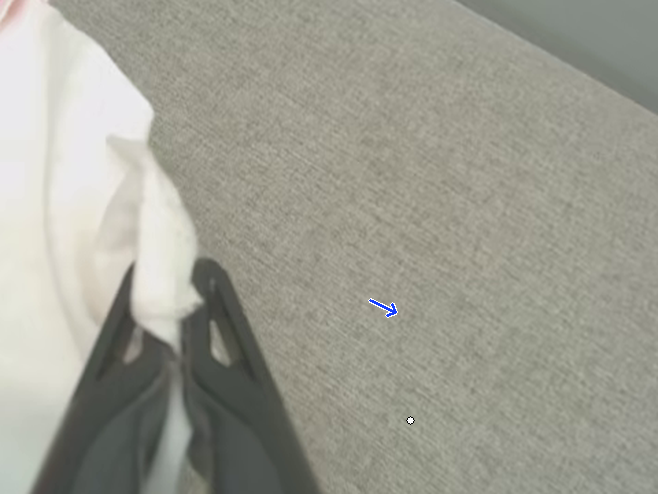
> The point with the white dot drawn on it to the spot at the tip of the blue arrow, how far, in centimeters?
about 3.3 centimetres
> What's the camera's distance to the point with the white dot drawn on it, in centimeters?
about 21.4 centimetres
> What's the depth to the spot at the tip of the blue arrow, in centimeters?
about 22.5 centimetres
